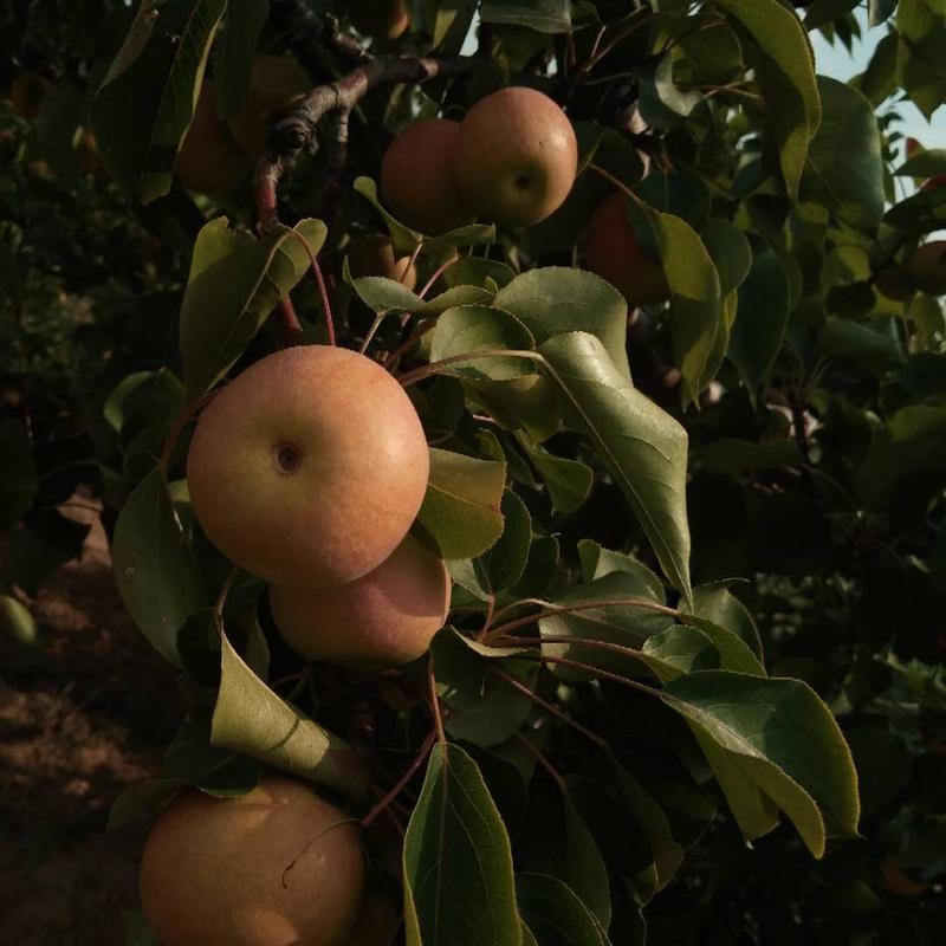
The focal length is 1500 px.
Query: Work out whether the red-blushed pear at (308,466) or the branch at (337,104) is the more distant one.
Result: The branch.
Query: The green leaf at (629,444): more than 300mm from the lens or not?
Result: Yes.
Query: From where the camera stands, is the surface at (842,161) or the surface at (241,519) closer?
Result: The surface at (241,519).
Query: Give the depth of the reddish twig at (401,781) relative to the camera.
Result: 485mm.
